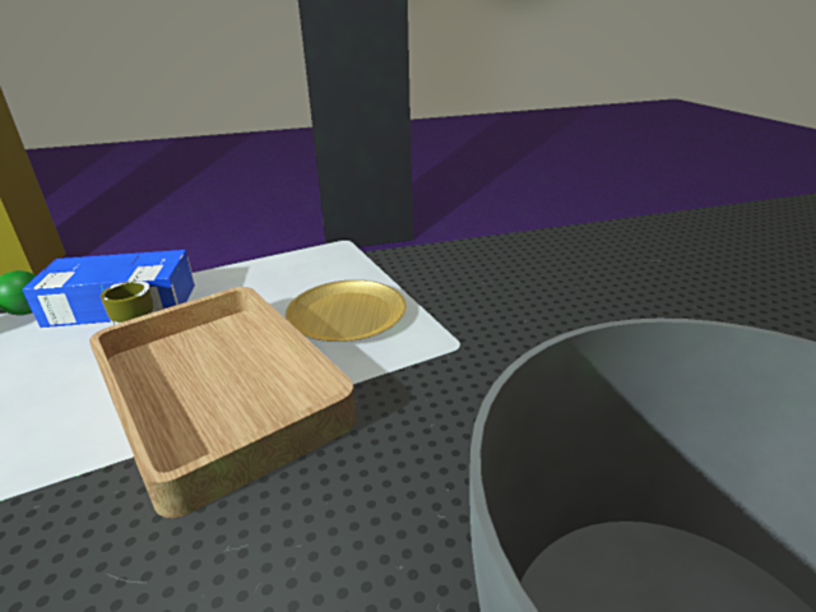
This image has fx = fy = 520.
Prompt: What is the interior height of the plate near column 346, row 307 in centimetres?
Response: 0.9

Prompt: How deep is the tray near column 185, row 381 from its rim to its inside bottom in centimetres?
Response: 3.0

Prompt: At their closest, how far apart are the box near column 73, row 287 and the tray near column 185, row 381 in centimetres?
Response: 4.4

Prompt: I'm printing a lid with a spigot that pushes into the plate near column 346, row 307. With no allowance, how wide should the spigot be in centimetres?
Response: 14.0

